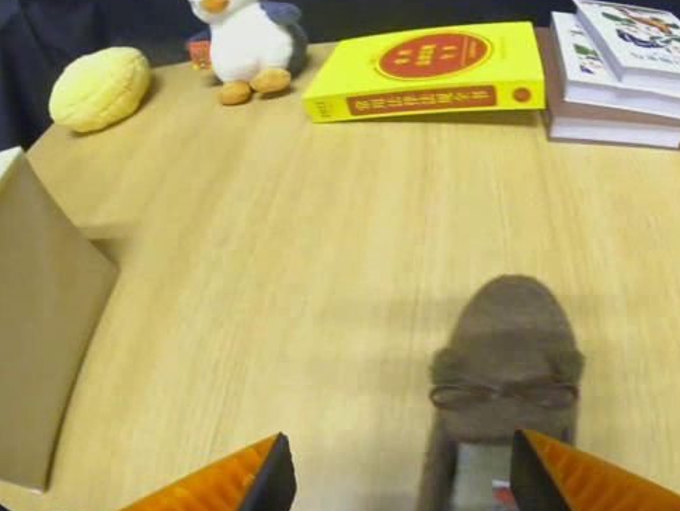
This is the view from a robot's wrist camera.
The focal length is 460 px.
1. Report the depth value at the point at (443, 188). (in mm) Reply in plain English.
It's roughly 402 mm from the lens.
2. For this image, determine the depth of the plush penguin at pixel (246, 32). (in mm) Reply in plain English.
Estimated at 519 mm.
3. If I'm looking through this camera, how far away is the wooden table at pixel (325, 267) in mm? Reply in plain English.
Approximately 376 mm.
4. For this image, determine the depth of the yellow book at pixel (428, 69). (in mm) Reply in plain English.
It's 449 mm away.
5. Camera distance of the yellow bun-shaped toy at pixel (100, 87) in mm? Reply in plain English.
566 mm.
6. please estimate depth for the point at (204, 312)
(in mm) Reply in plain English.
Depth: 373 mm.
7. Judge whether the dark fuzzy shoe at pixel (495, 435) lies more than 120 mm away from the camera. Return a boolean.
True
